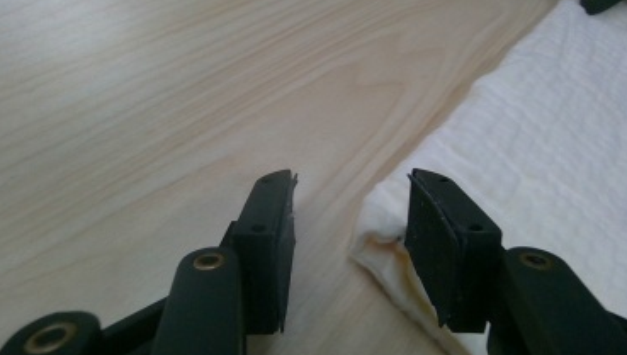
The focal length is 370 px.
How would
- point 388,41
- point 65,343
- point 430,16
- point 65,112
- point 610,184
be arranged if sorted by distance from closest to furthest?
point 65,343 < point 65,112 < point 610,184 < point 388,41 < point 430,16

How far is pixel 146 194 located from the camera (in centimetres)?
11.8

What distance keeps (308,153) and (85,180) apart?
0.074 meters

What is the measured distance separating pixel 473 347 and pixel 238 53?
138 millimetres

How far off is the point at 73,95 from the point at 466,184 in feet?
0.457

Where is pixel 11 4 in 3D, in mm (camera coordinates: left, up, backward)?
(120, 69, -146)

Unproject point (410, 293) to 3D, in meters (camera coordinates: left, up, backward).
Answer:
(-0.029, -0.035, -0.111)

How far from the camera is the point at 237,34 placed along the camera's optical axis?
0.544ft

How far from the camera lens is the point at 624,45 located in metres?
0.226

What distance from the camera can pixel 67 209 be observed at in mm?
110

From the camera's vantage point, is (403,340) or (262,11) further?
(262,11)

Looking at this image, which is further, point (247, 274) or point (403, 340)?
point (403, 340)

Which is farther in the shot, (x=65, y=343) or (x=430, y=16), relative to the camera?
(x=430, y=16)

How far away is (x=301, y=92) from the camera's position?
0.511ft

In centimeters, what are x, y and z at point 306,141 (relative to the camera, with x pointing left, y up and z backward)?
(0.3, 1.4, -14.3)

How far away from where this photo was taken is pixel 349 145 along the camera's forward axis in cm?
14.6

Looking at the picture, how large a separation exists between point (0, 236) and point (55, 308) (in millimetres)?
27

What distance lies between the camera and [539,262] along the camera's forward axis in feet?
0.223

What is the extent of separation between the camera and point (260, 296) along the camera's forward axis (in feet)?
0.242

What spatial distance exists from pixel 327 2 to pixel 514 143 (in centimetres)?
11.7

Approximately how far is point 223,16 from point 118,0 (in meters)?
0.045

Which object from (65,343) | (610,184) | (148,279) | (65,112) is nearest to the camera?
(65,343)

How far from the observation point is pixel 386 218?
101mm
